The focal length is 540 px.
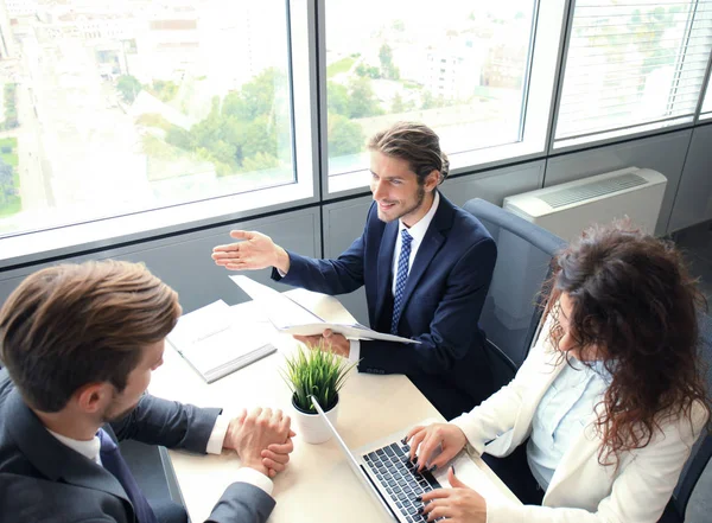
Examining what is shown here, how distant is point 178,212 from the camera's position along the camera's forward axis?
225cm

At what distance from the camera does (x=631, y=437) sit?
41.0 inches

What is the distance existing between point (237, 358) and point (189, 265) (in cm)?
87

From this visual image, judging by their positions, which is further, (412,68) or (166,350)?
(412,68)

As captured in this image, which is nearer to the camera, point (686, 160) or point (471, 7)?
point (471, 7)

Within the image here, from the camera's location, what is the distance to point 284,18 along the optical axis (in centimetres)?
221

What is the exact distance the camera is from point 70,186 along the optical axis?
2.09 metres

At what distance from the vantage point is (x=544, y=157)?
310 centimetres

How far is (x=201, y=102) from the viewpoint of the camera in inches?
86.7

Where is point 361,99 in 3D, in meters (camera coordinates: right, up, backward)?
(0.03, 0.78, -2.56)

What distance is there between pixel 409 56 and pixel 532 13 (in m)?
0.83

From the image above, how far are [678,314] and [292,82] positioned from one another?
5.97 feet

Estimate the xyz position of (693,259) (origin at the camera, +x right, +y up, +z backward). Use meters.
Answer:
(2.40, 0.02, -3.81)

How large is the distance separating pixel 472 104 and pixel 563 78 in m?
0.52

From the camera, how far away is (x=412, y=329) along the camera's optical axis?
67.4 inches

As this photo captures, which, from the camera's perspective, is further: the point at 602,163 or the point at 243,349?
the point at 602,163

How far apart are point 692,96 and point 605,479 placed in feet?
11.6

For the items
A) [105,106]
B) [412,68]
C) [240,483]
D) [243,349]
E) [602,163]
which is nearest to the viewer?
[240,483]

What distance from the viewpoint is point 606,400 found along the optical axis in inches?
42.6

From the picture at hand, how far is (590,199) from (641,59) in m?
1.09

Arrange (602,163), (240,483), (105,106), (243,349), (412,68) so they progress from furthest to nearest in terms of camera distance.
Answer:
(602,163)
(412,68)
(105,106)
(243,349)
(240,483)

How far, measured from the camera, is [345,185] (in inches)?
99.7

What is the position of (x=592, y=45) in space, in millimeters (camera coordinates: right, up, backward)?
(1354, 1235, -3070)
